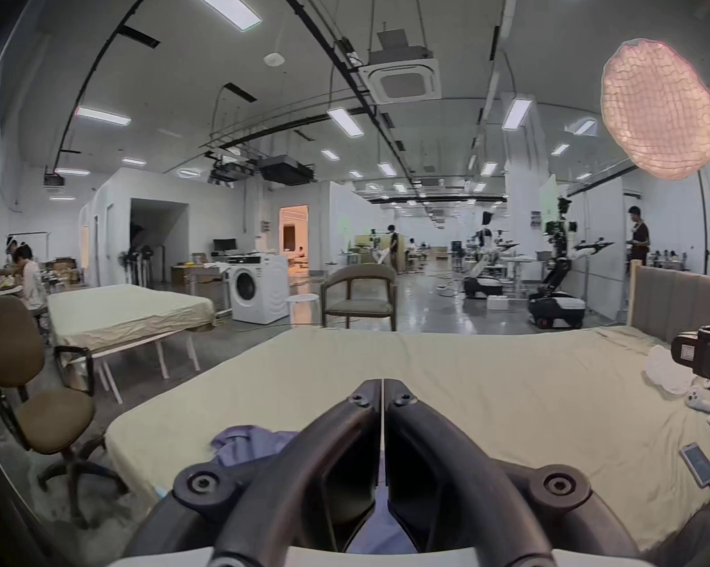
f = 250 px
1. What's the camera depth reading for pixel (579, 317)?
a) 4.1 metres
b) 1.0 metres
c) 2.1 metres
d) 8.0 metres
c
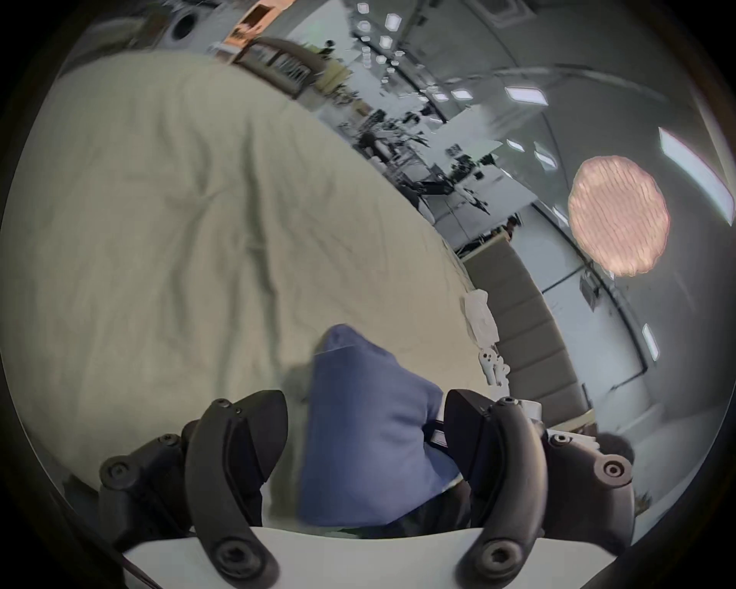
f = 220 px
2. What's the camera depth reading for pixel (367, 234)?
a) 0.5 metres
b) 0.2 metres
a
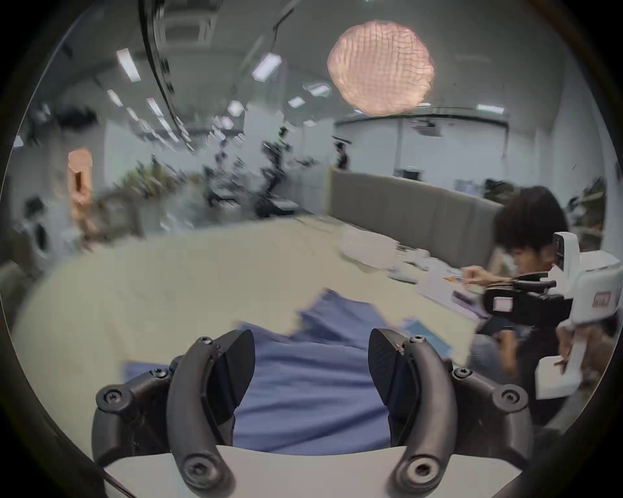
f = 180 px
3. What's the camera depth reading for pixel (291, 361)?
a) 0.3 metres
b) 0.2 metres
a
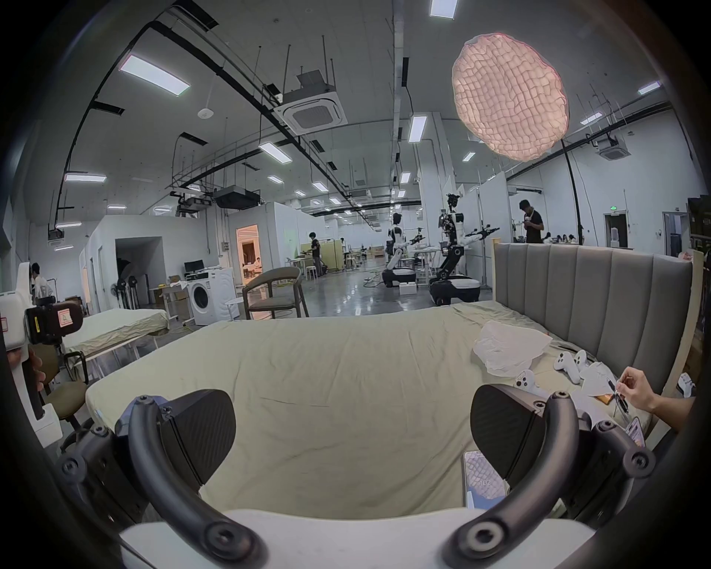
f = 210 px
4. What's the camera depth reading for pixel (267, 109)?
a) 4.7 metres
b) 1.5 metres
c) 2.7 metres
c
